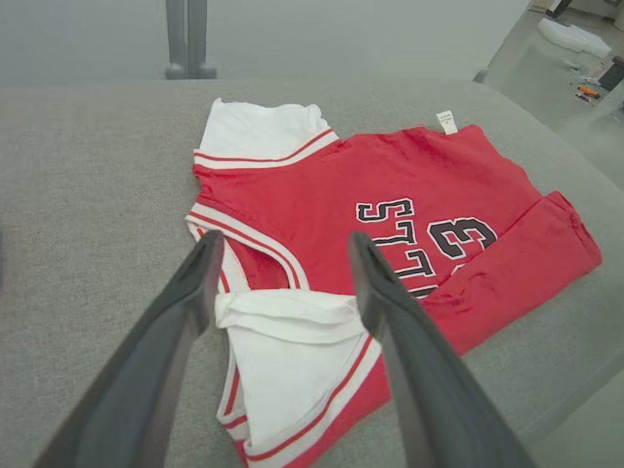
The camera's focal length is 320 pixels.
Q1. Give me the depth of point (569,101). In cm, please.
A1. 203.4 centimeters

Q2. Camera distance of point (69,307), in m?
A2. 0.195 meters

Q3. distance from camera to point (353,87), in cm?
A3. 49.1 centimeters

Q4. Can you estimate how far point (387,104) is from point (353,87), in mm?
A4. 61 millimeters

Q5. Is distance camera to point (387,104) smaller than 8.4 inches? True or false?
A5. false

